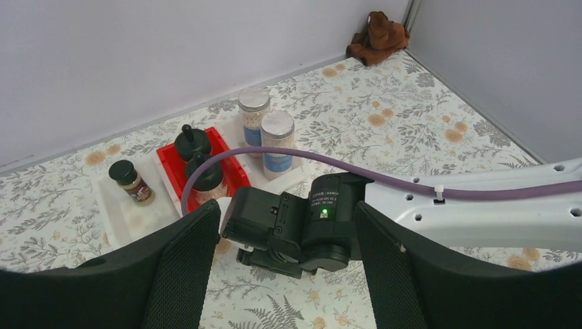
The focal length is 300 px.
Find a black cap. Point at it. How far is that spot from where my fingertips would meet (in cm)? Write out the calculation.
Where the fingertips would meet: at (288, 204), depth ≈ 14.9 cm
Black cap: at (193, 142), depth ≈ 52.5 cm
Ahead = object depth − fingertip depth = 52.5 − 14.9 = 37.6 cm
Right of the fingertips ≈ -17.5 cm
Down from the fingertips ≈ -6.4 cm
Distance = √(ahead² + right² + down²) = √(37.6² + (-17.5)² + (-6.4)²) = 42.0 cm
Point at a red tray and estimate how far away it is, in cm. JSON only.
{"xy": [172, 162], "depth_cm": 55.3}
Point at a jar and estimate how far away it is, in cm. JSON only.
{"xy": [277, 125], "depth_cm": 50.2}
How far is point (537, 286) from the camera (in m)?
0.044
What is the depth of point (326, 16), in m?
0.746
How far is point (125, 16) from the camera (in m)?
0.525
